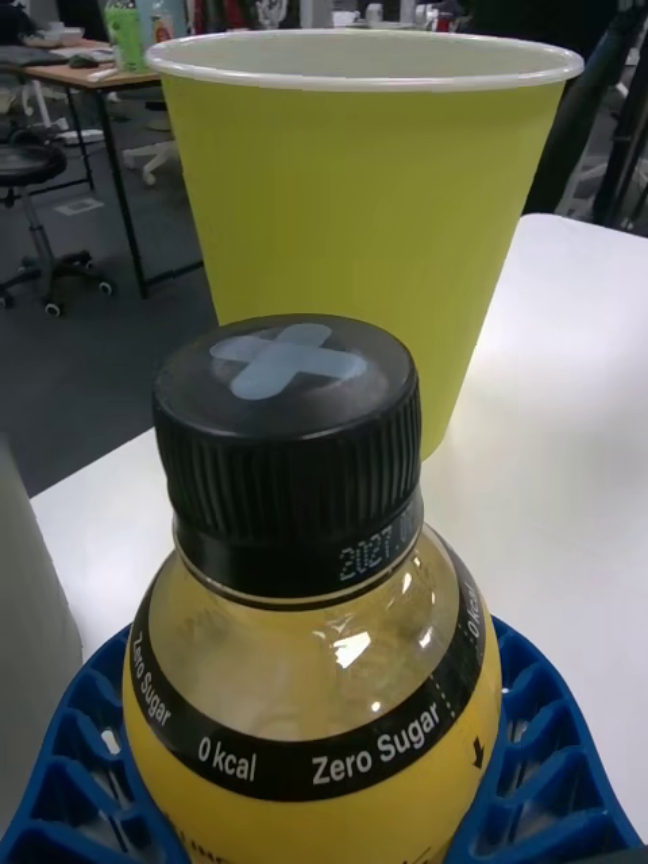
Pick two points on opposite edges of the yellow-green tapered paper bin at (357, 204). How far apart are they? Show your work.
Physical span: about 17.5 cm
Edge pixels: (173, 132), (503, 257)
Apparent span = sqrt((503 - 173)^2 + (257 - 132)^2) = 353 px
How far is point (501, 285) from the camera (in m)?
0.57
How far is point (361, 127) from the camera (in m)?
0.20
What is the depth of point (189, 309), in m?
1.94
